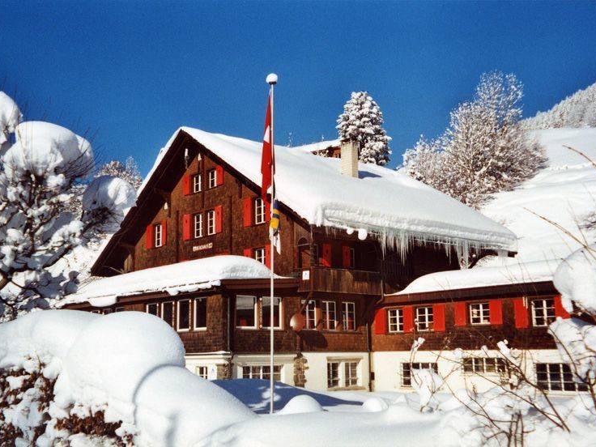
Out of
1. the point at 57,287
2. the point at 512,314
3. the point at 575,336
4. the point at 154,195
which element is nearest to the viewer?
the point at 575,336

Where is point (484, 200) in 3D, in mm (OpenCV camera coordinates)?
(14874, -1840, 50975)

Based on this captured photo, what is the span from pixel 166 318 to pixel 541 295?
509 inches

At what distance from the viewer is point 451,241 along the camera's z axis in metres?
25.5

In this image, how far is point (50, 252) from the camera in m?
12.2

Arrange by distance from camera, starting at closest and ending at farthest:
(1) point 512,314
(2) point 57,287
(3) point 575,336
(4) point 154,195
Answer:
(3) point 575,336 → (2) point 57,287 → (1) point 512,314 → (4) point 154,195

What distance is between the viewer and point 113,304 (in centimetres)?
2468

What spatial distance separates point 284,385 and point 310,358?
643cm

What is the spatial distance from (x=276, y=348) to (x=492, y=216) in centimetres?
3102

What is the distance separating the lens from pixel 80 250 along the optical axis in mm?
54703

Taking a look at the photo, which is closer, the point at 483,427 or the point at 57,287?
the point at 483,427

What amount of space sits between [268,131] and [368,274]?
37.5 feet

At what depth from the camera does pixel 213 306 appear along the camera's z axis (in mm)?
21231

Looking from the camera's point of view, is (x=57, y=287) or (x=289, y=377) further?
(x=289, y=377)

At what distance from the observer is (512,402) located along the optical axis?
365cm

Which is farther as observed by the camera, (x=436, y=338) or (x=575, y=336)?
(x=436, y=338)

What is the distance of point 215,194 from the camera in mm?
25819

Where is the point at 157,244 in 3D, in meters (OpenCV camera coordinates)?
(-6.27, 0.92, 28.36)

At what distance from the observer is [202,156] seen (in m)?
26.5

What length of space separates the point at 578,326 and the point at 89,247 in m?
12.0

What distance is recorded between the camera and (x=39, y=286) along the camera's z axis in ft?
41.8

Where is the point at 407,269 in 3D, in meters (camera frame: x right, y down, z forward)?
(4.40, 1.84, 25.64)

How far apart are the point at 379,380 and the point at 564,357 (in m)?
21.7
